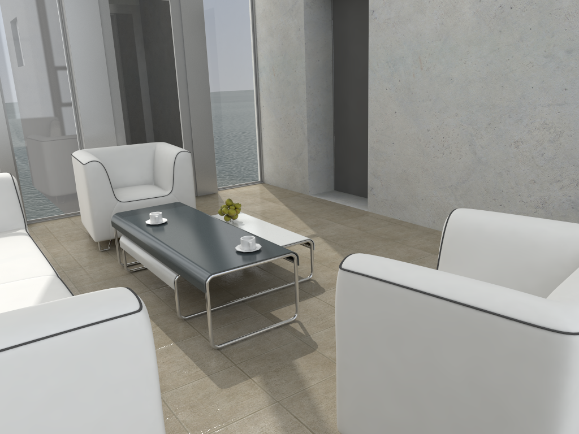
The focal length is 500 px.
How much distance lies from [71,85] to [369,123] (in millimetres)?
2773

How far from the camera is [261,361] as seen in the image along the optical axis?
2267 mm

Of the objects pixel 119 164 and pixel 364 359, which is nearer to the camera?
pixel 364 359

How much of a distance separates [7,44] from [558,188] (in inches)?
176

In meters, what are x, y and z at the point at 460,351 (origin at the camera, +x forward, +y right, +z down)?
(1.27, 0.43, 0.34)

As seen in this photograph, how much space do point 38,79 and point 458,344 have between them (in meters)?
4.48

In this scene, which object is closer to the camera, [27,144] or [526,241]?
[526,241]

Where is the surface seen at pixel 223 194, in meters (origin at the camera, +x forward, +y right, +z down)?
(5.58, -0.74, -0.25)

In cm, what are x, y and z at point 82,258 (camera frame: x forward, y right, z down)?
(369, -152, 31)

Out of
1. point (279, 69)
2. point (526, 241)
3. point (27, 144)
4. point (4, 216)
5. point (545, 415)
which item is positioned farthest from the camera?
point (279, 69)

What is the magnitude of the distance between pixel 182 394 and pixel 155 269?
3.02ft

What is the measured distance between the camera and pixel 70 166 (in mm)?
4807

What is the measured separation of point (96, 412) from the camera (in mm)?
1260

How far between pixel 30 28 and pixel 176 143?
1.65 meters

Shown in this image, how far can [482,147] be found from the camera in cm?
356

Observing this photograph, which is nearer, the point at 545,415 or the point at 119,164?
the point at 545,415

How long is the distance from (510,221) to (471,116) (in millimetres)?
1973

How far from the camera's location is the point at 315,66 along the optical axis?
509 centimetres

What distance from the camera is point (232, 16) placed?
5.45m

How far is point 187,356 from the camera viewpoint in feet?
7.65

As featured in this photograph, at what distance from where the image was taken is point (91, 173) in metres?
3.65

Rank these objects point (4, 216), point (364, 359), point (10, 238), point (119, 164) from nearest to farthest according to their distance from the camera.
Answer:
point (364, 359) < point (10, 238) < point (4, 216) < point (119, 164)

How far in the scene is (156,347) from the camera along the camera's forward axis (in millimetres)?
2422
